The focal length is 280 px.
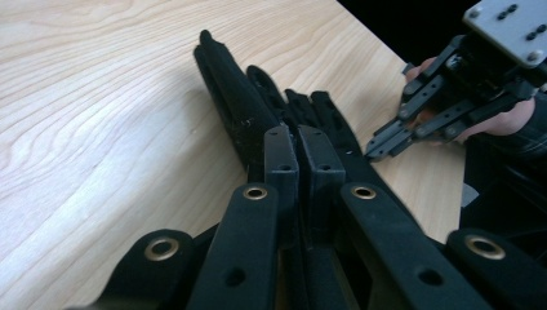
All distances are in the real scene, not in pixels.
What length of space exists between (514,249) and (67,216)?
171 mm

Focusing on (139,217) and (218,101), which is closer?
(139,217)

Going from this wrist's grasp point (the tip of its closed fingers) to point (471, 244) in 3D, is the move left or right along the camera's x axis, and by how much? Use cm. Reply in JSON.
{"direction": "right", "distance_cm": 3.2}

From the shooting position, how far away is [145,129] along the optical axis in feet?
0.582

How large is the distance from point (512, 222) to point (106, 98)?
542mm

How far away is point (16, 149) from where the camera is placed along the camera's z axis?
0.141m

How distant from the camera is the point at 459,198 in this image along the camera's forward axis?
306 millimetres

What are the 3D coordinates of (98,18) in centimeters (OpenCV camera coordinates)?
(-13.0, -10.1, 20.6)

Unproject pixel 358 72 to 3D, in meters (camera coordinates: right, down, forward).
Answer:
(0.104, -0.101, 0.344)

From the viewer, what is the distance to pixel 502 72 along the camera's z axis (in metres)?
0.200

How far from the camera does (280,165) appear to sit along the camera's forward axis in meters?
0.086

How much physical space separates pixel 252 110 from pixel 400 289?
13.1 centimetres

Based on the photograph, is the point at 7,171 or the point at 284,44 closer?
the point at 7,171

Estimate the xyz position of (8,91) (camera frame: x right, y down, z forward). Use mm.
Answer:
(-146, -35, 153)

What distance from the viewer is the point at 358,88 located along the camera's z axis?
12.80 inches

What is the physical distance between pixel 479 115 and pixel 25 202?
11.79 inches

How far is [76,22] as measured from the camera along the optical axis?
196mm

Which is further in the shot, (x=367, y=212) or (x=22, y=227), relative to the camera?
(x=22, y=227)

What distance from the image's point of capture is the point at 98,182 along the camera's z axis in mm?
150

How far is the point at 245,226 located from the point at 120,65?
0.600 feet

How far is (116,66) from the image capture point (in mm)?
192

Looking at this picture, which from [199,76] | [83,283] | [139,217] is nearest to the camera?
[83,283]

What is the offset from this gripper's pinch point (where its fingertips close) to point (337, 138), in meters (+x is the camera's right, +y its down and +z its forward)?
(0.043, -0.016, 0.123)

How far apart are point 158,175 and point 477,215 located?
49.7 centimetres

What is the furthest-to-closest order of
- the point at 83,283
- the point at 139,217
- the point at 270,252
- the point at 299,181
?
the point at 139,217
the point at 83,283
the point at 299,181
the point at 270,252

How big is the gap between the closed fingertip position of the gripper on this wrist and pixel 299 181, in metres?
0.016

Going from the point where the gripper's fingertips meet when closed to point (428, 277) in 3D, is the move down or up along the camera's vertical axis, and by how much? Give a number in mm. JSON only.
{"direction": "down", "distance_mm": 20}
